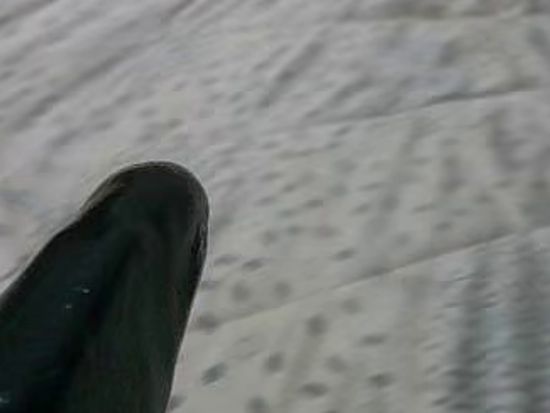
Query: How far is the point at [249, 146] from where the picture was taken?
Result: 31.5 cm.
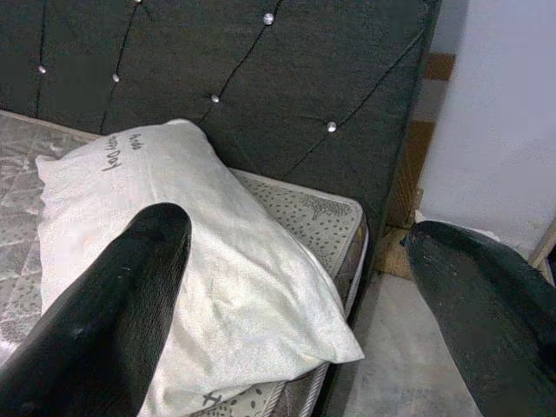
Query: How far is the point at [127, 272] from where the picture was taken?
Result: 6.7 cm.
